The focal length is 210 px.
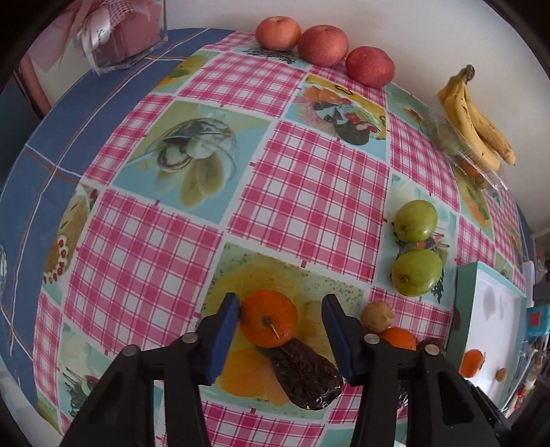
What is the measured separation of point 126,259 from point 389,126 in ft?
1.024

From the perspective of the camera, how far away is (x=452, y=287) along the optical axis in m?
0.174

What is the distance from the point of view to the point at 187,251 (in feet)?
0.459

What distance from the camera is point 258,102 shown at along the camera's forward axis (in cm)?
18.3

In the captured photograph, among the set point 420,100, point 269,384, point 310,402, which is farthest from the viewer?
point 420,100

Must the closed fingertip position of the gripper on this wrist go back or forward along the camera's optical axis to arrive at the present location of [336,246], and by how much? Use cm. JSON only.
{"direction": "forward", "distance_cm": 3.0}

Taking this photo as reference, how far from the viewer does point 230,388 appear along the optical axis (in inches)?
4.73

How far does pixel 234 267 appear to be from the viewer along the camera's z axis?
0.469ft

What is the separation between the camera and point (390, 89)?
0.255 m

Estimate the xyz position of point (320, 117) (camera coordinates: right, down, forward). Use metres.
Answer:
(0.044, -0.131, 0.190)

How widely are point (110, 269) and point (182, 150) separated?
11.7 cm

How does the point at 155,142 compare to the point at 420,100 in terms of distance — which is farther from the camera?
the point at 420,100

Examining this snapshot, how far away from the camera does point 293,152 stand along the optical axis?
0.175m

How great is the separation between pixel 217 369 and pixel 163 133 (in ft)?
0.648

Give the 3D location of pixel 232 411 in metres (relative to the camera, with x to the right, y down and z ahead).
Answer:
(-0.034, 0.124, 0.115)

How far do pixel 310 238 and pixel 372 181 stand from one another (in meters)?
0.089

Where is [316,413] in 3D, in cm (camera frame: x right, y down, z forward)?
(2.9, 13.3, 12.3)

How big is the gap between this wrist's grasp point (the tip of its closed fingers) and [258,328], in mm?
26

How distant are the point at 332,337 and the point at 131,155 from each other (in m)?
0.216

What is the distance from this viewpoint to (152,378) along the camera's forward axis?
0.060 metres

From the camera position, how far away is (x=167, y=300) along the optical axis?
0.422ft

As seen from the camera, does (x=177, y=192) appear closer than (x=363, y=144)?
Yes

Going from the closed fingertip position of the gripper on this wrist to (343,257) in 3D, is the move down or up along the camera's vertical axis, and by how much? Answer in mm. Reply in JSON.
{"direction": "up", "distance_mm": 23}

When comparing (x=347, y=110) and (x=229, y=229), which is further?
(x=347, y=110)

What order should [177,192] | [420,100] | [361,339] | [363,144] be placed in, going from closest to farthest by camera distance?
[361,339] → [177,192] → [363,144] → [420,100]

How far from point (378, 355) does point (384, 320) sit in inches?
3.00

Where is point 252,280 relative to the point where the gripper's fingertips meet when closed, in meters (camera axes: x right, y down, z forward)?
(-0.018, -0.008, 0.013)
